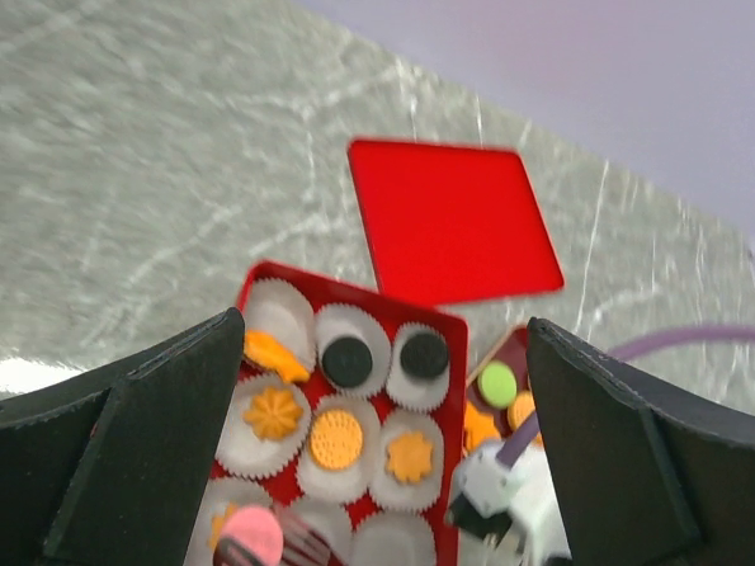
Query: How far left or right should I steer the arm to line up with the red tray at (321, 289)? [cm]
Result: 6.7 centimetres left
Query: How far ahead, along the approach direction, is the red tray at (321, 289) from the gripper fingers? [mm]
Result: about 176 millimetres
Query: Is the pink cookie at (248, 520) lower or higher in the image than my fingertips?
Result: lower
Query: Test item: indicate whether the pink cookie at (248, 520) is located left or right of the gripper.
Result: left
